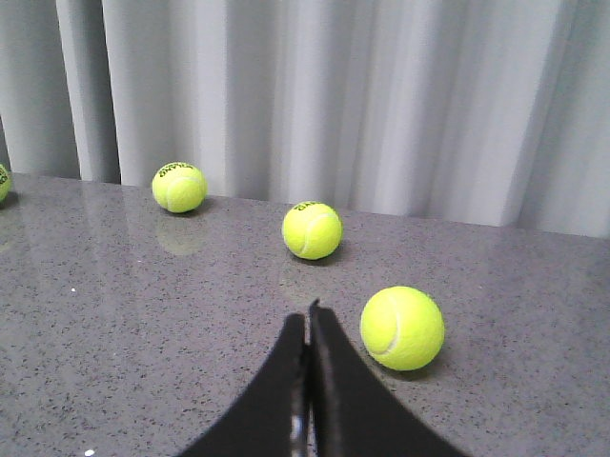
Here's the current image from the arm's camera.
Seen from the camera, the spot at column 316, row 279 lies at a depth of 49.7 cm.
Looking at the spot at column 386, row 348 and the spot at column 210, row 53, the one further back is the spot at column 210, row 53.
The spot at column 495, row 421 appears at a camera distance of 34.2 cm.
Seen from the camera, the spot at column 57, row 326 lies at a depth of 40.6 cm.
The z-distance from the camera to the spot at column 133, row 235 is 55.9 cm.
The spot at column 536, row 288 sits 50.8 cm from the camera.
